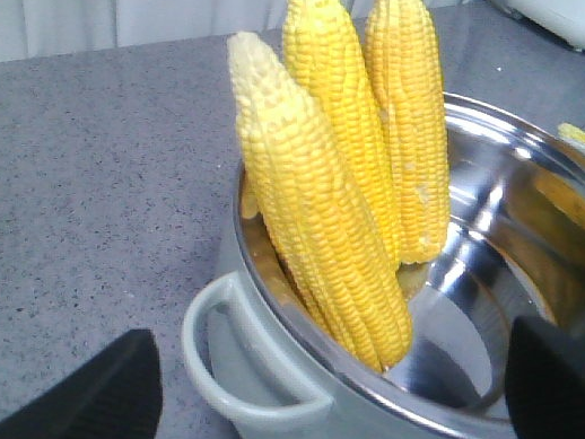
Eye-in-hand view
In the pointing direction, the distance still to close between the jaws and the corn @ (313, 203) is 12.5 cm.
